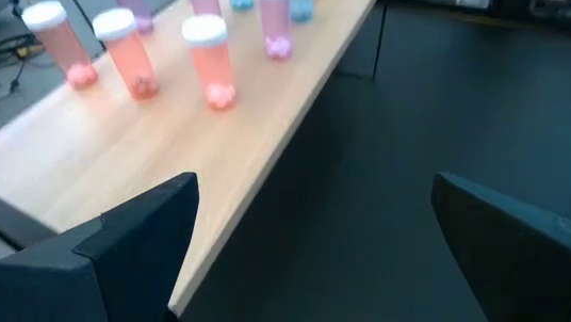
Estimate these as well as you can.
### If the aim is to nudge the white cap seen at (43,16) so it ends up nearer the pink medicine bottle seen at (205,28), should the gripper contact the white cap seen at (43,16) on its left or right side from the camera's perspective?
left

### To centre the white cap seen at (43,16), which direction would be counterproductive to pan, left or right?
right

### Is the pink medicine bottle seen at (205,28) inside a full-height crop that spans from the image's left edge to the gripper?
yes

